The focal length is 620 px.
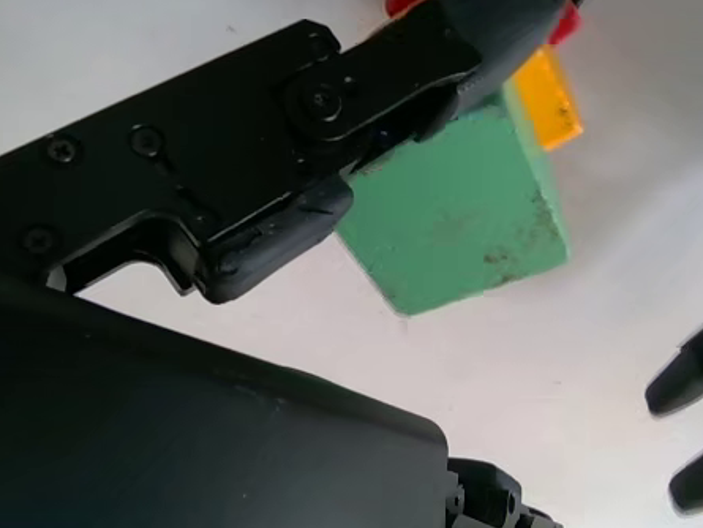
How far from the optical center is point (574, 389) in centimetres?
37.6

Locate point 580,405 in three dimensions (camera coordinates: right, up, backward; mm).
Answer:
(146, -90, -384)

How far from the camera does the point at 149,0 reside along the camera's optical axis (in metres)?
0.26

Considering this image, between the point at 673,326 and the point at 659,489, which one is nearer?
the point at 673,326

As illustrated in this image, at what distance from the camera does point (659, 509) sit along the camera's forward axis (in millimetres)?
448

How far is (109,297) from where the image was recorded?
362 millimetres

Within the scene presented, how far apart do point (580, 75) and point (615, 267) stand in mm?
110

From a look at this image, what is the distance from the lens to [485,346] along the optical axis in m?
0.36

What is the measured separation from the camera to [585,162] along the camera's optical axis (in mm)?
281

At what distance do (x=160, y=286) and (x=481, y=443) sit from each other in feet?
0.76

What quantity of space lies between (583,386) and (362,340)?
14.0cm

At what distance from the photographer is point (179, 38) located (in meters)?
0.26

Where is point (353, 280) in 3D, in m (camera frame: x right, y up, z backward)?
(0.001, -0.009, -0.337)

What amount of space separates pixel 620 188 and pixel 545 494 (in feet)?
0.85

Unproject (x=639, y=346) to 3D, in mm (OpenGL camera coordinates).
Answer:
(168, -48, -350)

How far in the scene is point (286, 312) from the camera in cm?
35.4

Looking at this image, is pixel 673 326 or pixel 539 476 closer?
pixel 673 326

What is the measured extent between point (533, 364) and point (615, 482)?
14.3 cm

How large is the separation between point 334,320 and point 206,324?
7.5 cm

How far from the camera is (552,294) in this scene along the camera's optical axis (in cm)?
33.2
